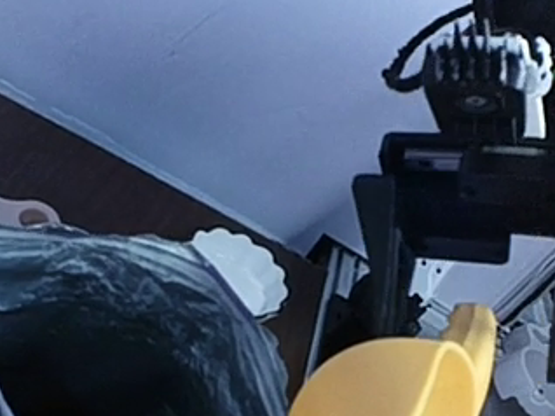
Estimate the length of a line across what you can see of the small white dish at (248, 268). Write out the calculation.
True span: about 12.5 cm
Opposite edges: (214, 229), (280, 305)
Span in the image = sqrt((280 - 214)^2 + (305 - 229)^2) = 101 px
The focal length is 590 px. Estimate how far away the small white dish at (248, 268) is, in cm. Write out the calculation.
Depth = focal length * true span / span in the image = 590 * 12.5 / 101 = 73.0 cm
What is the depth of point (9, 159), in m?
0.689
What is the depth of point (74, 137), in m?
0.772
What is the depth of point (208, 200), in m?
0.889
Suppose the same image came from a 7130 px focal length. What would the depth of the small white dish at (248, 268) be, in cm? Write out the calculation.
Depth = focal length * true span / span in the image = 7130 * 12.5 / 101 = 882.4 cm
